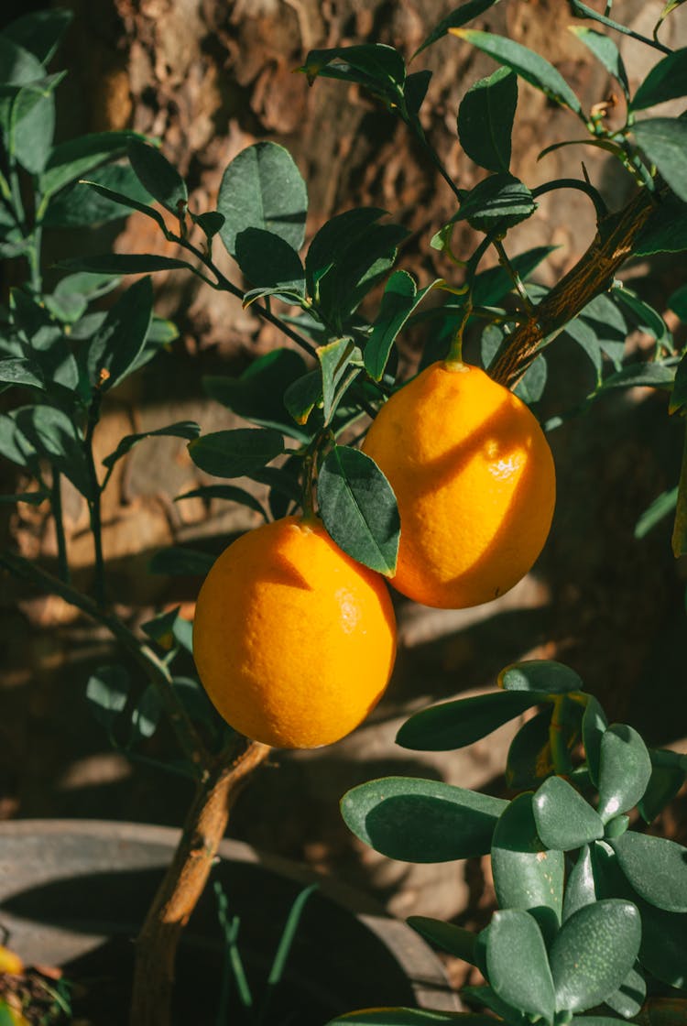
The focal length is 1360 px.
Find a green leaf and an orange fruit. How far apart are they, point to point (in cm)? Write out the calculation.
Green leaf: at (426, 808), depth ≈ 43.9 cm
Orange fruit: at (463, 485), depth ≈ 42.4 cm
Gap across the image ≈ 10.4 cm
Depth gap = 43.9 - 42.4 = 1.5 cm
Straight-line distance = √(gap across the image² + depth gap²) = √(10.4² + 1.5²) = 10.5 cm
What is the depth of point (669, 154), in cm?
33.8
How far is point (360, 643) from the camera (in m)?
0.443
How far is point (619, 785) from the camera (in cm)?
42.5
